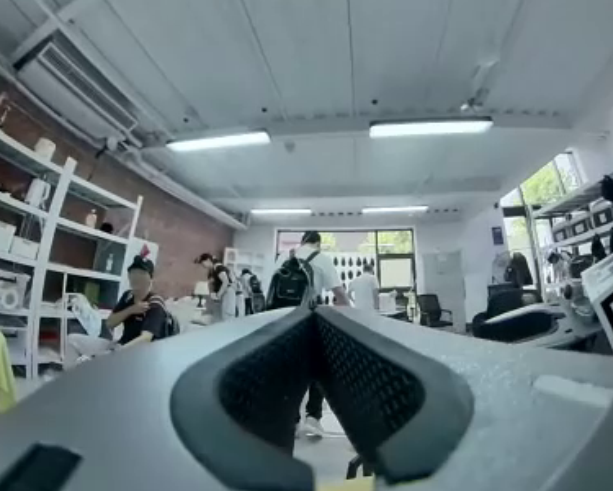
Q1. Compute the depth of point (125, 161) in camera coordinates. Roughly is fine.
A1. 291 cm

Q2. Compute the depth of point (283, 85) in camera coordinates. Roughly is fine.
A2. 201 cm

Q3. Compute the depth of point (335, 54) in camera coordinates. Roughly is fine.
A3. 161 cm

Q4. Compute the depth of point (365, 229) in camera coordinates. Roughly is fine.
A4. 592 cm

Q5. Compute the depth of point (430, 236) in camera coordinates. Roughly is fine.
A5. 546 cm

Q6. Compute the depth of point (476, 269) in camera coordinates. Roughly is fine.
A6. 521 cm

